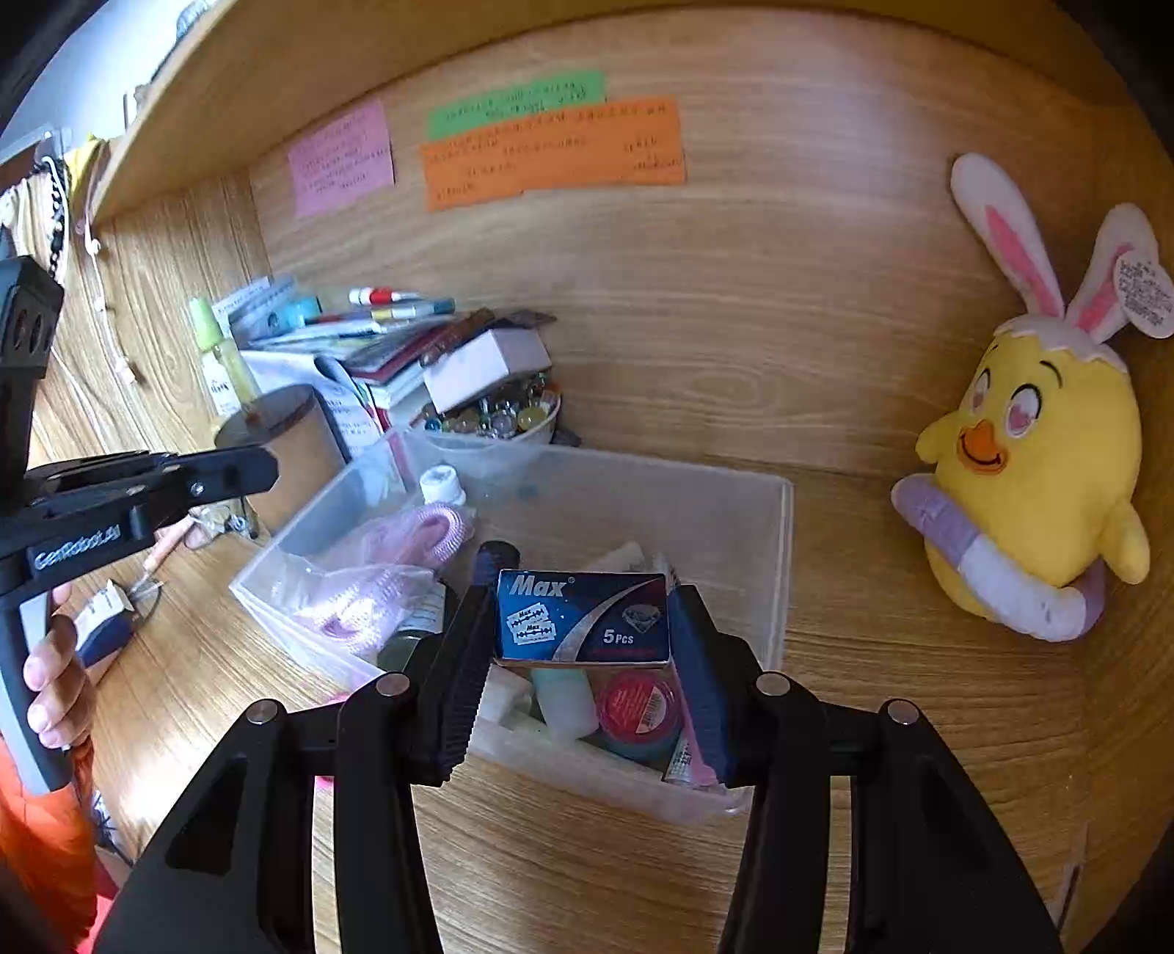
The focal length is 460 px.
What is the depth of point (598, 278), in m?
0.306
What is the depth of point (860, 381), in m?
0.274
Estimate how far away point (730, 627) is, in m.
0.232
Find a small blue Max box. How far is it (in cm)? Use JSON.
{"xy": [556, 617], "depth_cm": 11.9}
